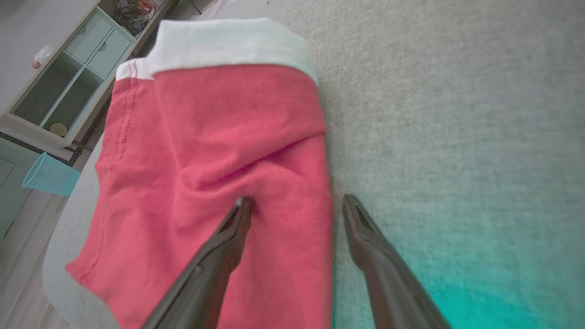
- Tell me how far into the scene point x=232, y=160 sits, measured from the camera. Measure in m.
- 0.097 m
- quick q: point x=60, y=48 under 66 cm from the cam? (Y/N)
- N
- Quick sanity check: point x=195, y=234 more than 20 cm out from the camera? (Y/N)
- N
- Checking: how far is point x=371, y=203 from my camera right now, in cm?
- 9.7 cm
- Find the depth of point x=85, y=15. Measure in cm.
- 160.4 cm
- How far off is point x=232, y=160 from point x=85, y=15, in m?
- 2.407 m
